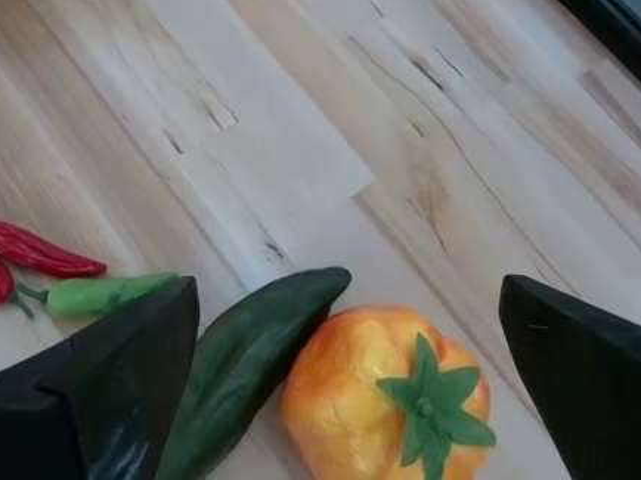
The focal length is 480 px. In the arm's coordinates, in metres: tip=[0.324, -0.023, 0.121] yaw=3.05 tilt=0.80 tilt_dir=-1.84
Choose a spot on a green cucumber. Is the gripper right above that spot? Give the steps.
Green cucumber: pixel (248, 355)
Spot straight below the gripper: (292, 358)
Gap right in the picture: about -0.018 m
Gap up in the picture: about 0.001 m
Picture right, in the arm's axes = (cos(yaw), sin(yaw)) = (cos(3.05), sin(3.05)) = (-0.996, 0.091)
Picture up, in the arm's axes = (-sin(yaw), cos(yaw)) = (-0.091, -0.996)
Move = gap right * picture right + gap up * picture up = -0.018 * (-0.996, 0.091) + 0.001 * (-0.091, -0.996) = (0.018, -0.003) m
New position = tip + move = (0.324, -0.023) + (0.018, -0.003) = (0.342, -0.026) m
Length of the move = sqrt(0.018^2 + (-0.003)^2) = 0.018 m
Lined up (within 0.02 m)? 0.018 < 0.02, so yes
